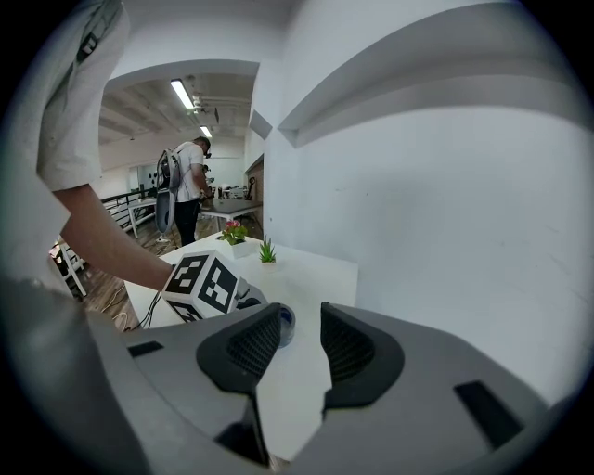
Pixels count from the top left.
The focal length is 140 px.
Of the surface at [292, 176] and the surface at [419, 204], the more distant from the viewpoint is the surface at [292, 176].
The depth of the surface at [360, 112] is 16.3 in.
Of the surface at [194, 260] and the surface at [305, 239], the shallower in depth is the surface at [194, 260].
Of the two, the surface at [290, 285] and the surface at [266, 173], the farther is the surface at [266, 173].
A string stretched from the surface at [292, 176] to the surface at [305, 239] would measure 19.8 in.
